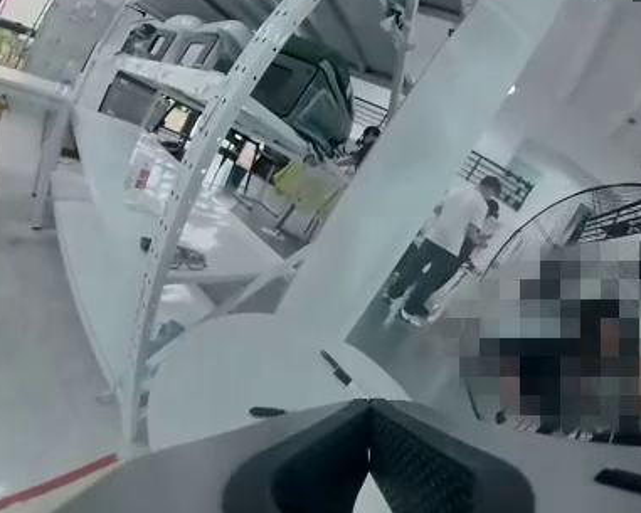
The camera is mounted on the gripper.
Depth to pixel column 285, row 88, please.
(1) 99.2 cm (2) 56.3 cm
2
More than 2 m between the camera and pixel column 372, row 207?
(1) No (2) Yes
1
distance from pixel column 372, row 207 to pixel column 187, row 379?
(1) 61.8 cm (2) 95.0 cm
1
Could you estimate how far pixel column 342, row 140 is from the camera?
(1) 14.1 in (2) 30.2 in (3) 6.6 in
2
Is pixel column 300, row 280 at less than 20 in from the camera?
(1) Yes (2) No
2
